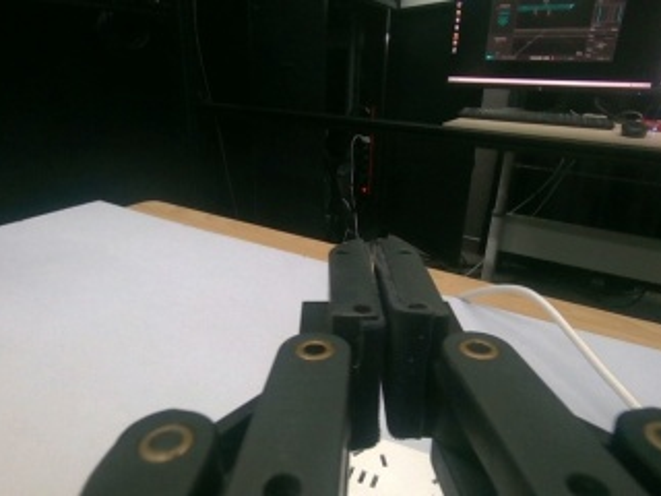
Of pixel <465, 416> and pixel <457, 102>, the one with the larger depth is pixel <457, 102>.
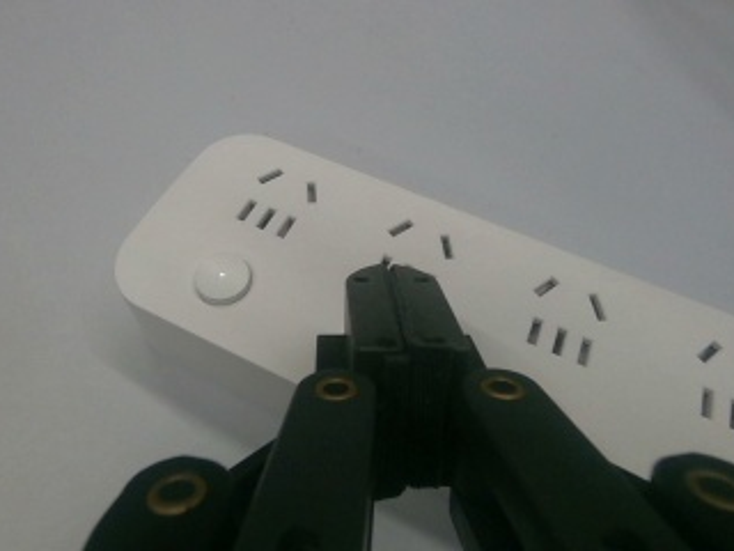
Of pixel <44, 132> and the round button at <223, 278>, the one with the larger depth is pixel <44, 132>.
